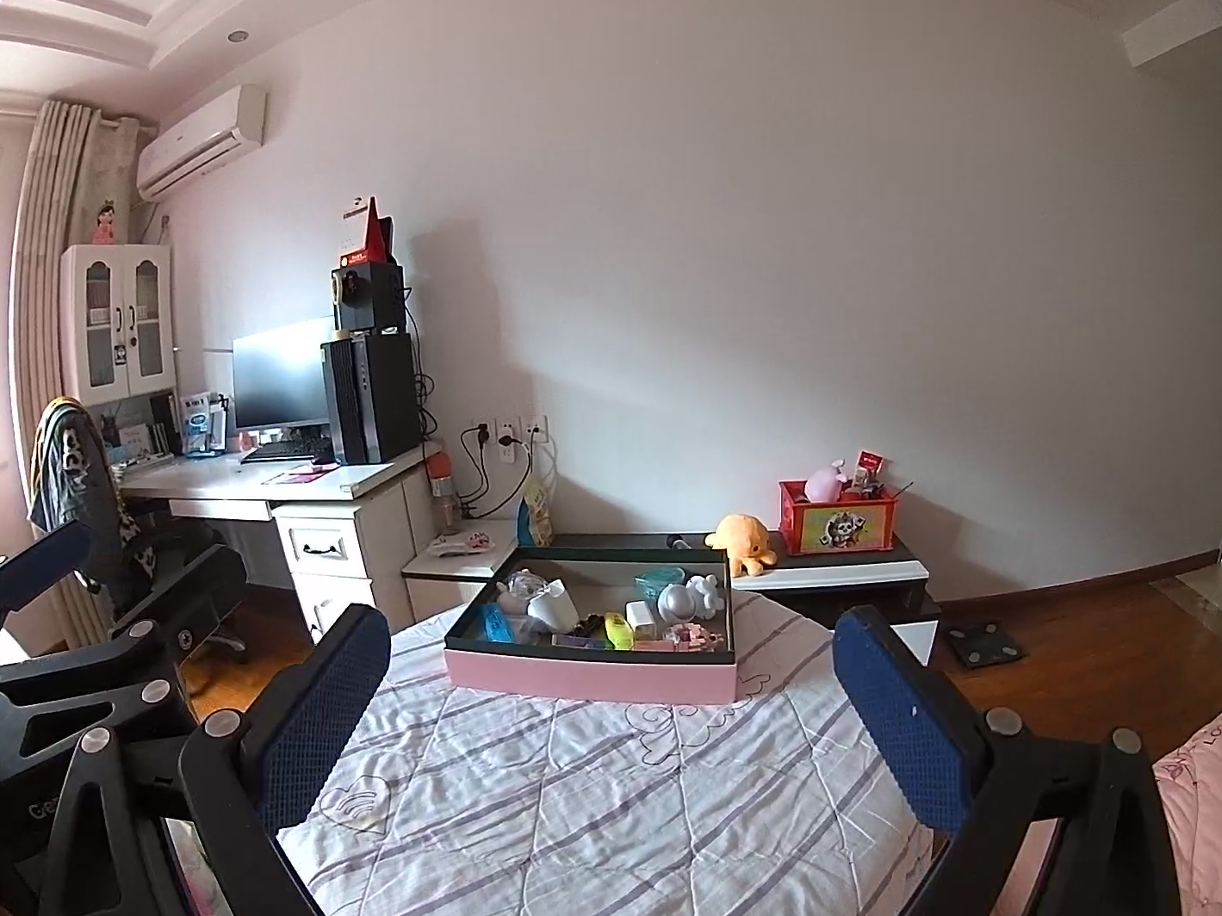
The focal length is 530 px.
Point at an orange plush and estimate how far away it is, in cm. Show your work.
Location: (743, 543)
Endpoints: (722, 519), (765, 573)
Apparent size = sqrt((765 - 722)**2 + (573 - 519)**2) = 69 px
Real size ~ 18.4 cm
Distance from the camera = focal length * real size / apparent size = 530 * 18.4 / 69 = 141.3 cm
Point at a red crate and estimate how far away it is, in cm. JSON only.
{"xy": [838, 517], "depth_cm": 136.5}
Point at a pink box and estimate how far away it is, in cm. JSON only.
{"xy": [592, 677], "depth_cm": 44.7}
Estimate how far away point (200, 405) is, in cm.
180.0
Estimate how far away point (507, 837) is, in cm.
29.6
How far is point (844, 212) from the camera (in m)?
1.378
